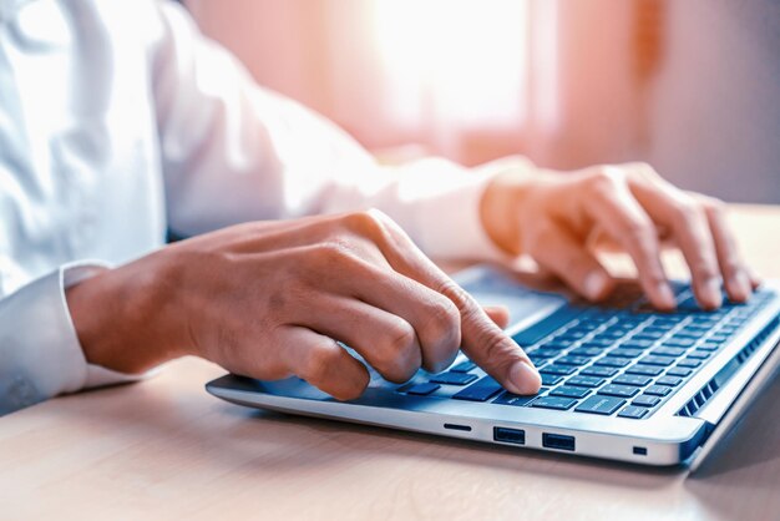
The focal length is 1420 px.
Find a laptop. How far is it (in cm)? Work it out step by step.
Position in the image: (585, 375)
Opposite edges: (216, 395), (779, 355)
Apparent span = √((779 − 216)² + (395 − 355)²) = 564 px
Physical span ≈ 25.0 cm
Distance = focal length × physical span ÷ apparent span = 1420 × 25.0 ÷ 564 = 62.9 cm
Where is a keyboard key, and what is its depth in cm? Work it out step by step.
Position in the image: (546, 325)
Opposite edges: (517, 342), (578, 309)
Apparent span = √((578 − 517)² + (342 − 309)²) = 69 px
Physical span ≈ 3.6 cm
Distance = focal length × physical span ÷ apparent span = 1420 × 3.6 ÷ 69 = 74.1 cm
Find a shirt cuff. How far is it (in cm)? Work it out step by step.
Position in the image: (91, 369)
Opposite edges: (72, 263), (107, 384)
Apparent span = √((107 − 72)² + (384 − 263)²) = 126 px
Physical span ≈ 6.5 cm
Distance = focal length × physical span ÷ apparent span = 1420 × 6.5 ÷ 126 = 73.3 cm
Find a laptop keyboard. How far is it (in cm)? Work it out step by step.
Position in the image: (603, 357)
Opposite edges: (398, 390), (771, 293)
Apparent span = √((771 − 398)² + (390 − 293)²) = 385 px
Physical span ≈ 18.1 cm
Distance = focal length × physical span ÷ apparent span = 1420 × 18.1 ÷ 385 = 66.8 cm
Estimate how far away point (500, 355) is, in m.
0.627
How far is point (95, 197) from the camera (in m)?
0.908
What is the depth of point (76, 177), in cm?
89.0
